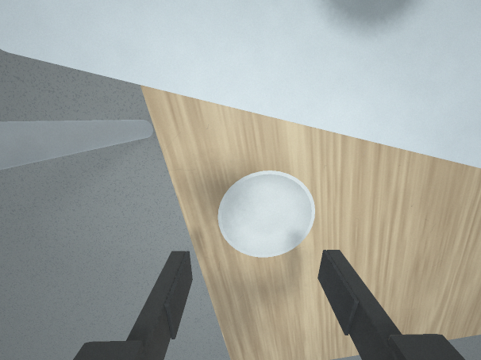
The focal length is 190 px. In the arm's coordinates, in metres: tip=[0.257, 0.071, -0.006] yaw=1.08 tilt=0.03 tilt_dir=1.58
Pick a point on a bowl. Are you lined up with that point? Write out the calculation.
Bowl: pixel (266, 213)
Spot straight below the gripper: (249, 214)
Gap right in the picture ≈ 0.017 m
Gap up in the picture ≈ 0.001 m
Picture right, in the arm's axes = (cos(yaw), sin(yaw)) = (cos(1.08), sin(1.08)) = (0.471, 0.882)
Picture up, in the arm's axes = (-sin(yaw), cos(yaw)) = (-0.882, 0.471)
Move = gap right · picture right + gap up · picture up = 0.017 · (0.471, 0.882) + 0.001 · (-0.882, 0.471) = (0.007, 0.015) m
Target = tip + move = (0.257, 0.071) + (0.007, 0.015) = (0.264, 0.086) m
Length of the move = √(0.007² + 0.015²) = 0.017 m
Lined up (within 0.02 m)? 0.017 < 0.02, so yes
